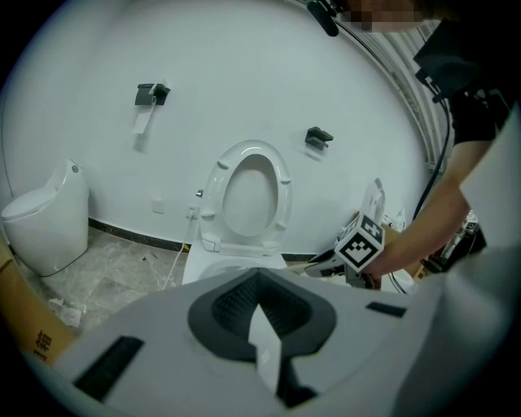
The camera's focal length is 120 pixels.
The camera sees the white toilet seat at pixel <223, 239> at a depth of 45 cm.
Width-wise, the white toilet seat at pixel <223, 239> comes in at 34 cm.
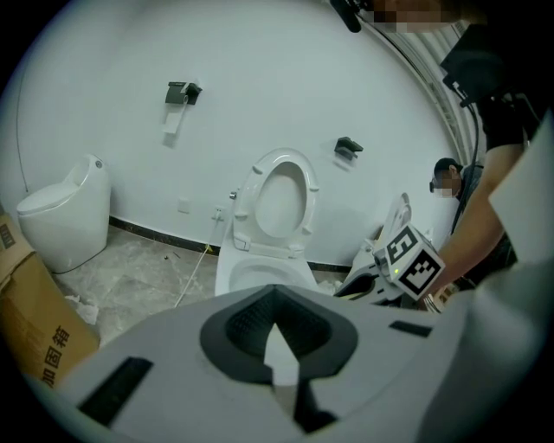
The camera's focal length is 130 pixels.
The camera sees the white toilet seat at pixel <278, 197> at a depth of 57 cm.
